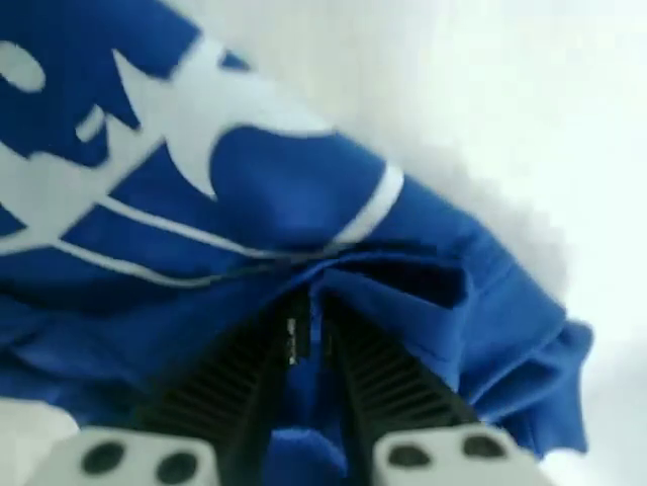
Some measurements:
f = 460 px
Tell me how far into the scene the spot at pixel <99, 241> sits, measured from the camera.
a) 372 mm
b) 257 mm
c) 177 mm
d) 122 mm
d
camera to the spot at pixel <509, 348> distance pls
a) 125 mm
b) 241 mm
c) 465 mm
a
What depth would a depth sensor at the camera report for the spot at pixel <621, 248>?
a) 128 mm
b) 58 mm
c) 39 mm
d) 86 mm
a
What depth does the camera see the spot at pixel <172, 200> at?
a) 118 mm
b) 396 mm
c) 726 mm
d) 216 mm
a
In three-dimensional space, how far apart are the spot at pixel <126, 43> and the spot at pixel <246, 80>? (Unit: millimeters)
27 mm
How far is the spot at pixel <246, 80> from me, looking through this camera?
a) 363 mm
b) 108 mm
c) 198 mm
b
